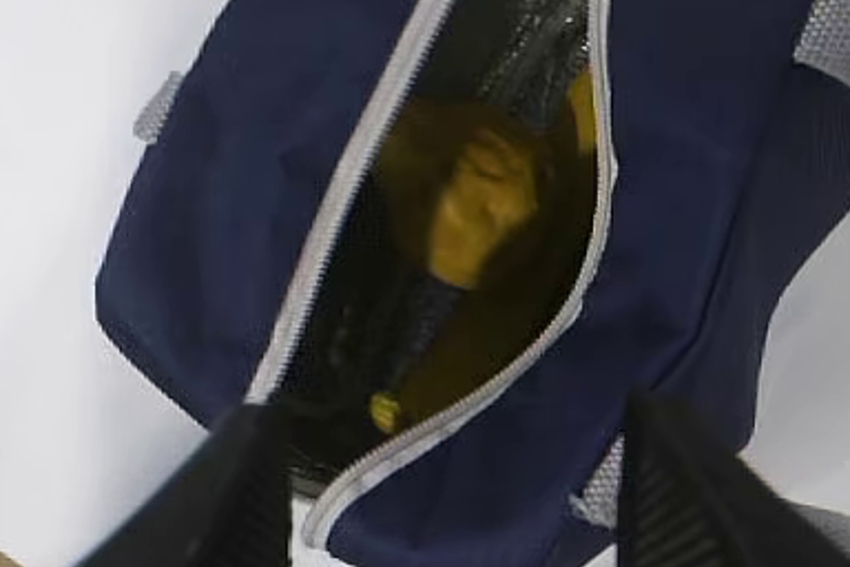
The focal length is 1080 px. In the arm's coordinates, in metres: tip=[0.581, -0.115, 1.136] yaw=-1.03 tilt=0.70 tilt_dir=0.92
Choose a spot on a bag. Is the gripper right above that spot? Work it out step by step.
Bag: at (722, 87)
Where the gripper would land: (606, 478)
Error right in the picture ≈ 0.029 m
Error up in the picture ≈ 0.084 m
Picture right, in the arm's axes = (cos(yaw), sin(yaw)) = (cos(-1.03), sin(-1.03)) = (0.515, -0.857)
Picture up, in the arm's axes = (-sin(yaw), cos(yaw)) = (0.857, 0.515)
Move = error right × picture right + error up × picture up = 0.029 × (0.515, -0.857) + 0.084 × (0.857, 0.515) = (0.087, 0.018) m
Goal = tip + move = (0.581, -0.115) + (0.087, 0.018) = (0.668, -0.097) m
Length of the move = √(0.087² + 0.018²) = 0.089 m
Lined up (within 0.02 m)? 0.089 ≥ 0.02, so no
